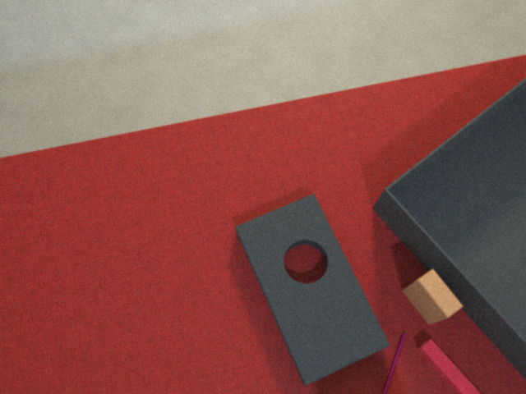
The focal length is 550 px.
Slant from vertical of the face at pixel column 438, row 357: 89°
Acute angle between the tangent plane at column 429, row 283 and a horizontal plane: 0°
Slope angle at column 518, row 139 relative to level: 0°
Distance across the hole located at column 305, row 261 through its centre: 0.037 m
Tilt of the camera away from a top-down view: 19°
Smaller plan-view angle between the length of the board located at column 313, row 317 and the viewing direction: 24°
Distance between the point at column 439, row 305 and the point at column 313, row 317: 0.097 m
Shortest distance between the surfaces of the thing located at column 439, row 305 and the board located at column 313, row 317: 0.034 m
